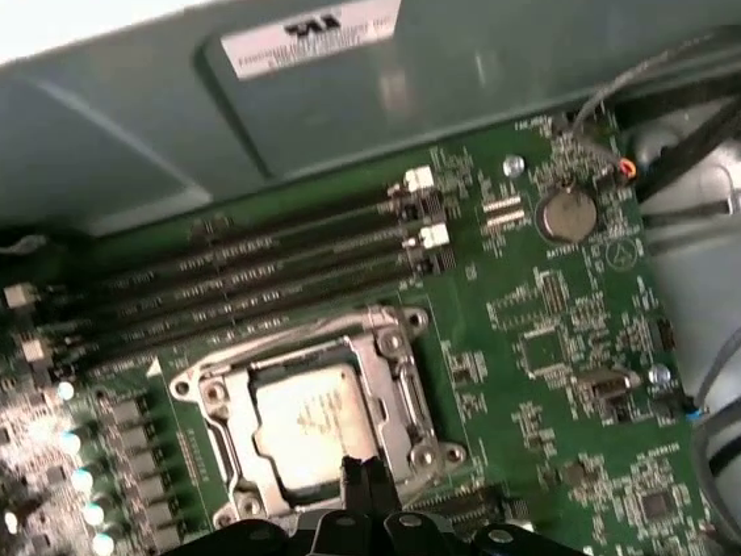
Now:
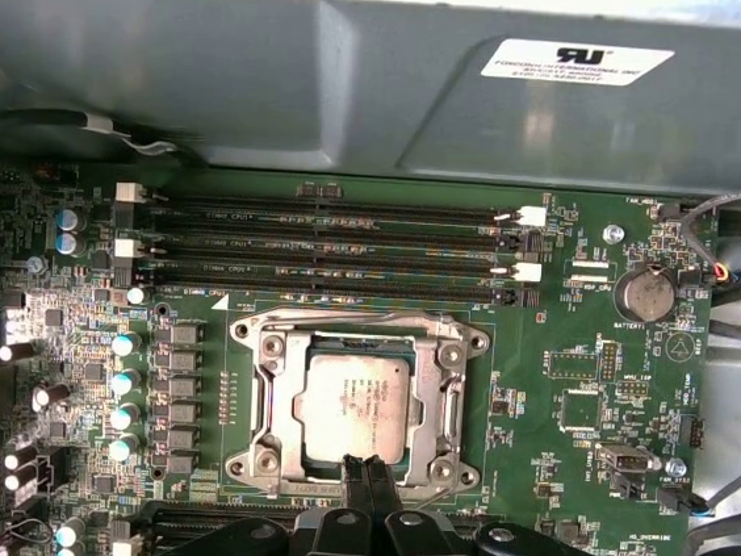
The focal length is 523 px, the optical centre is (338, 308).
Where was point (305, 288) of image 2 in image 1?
[228, 325]
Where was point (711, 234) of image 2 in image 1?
[612, 131]
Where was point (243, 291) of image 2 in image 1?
[170, 348]
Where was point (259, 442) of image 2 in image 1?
[236, 490]
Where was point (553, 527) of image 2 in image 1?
[557, 475]
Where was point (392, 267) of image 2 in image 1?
[304, 276]
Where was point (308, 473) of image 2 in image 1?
[293, 504]
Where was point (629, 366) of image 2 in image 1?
[577, 290]
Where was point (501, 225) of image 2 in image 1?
[397, 197]
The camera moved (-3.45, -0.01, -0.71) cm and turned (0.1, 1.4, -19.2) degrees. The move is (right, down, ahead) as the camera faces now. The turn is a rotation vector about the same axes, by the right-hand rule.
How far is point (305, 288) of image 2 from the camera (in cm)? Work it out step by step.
Match in image 1: (228, 325)
Lens distortion: small
Corrected for the turn = (228, 325) rotated by (-0.1, -1.4, 19.2) degrees = (215, 287)
Disparity in x = 215 - 305 = -90 px
Pixels from centre = 215 - 338 = -123 px
Depth = (focal length * move right - pixels from centre * move ahead) / disparity = (523 * (-3.45) - (-123) * (-0.71)) / (-90) = (-1804.35 - 87.33) / (-90) = -1891.68 / (-90) = 21.0 cm
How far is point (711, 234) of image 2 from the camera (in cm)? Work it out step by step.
Match in image 1: (612, 131)
Lens distortion: small
Corrected for the turn = (612, 131) rotated by (-0.1, -1.4, 19.2) degrees = (638, 231)
Disparity in x = 638 - 711 = -73 px
Pixels from centre = 638 - 338 = 300 px
Depth = (focal length * move right - pixels from centre * move ahead) / disparity = (523 * (-3.45) - 300 * (-0.71)) / (-73) = (-1804.35 - (-213)) / (-73) = -1591.35 / (-73) = 21.8 cm
